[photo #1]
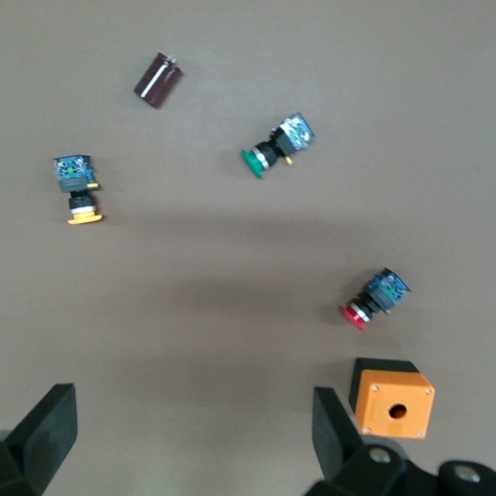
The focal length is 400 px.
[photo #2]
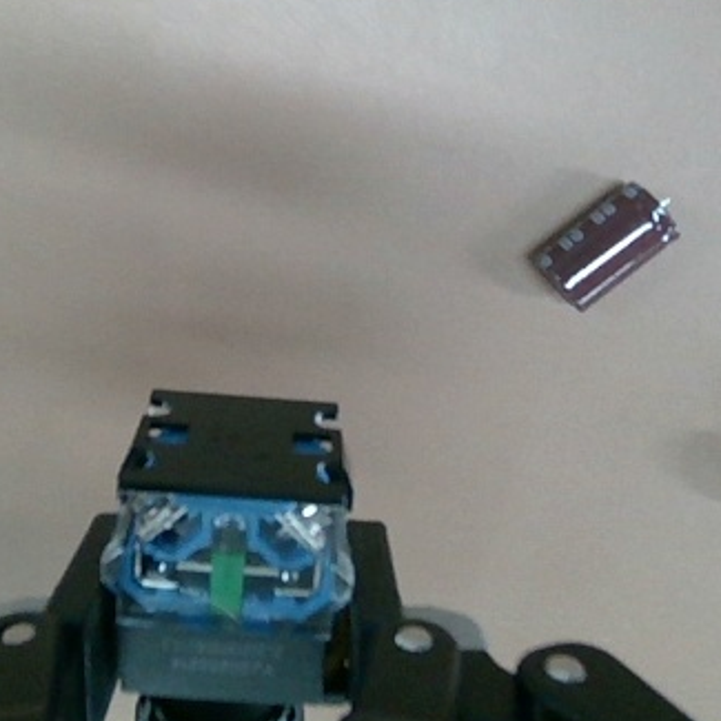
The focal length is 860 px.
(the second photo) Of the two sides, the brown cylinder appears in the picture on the right.
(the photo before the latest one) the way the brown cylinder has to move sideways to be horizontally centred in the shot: right.
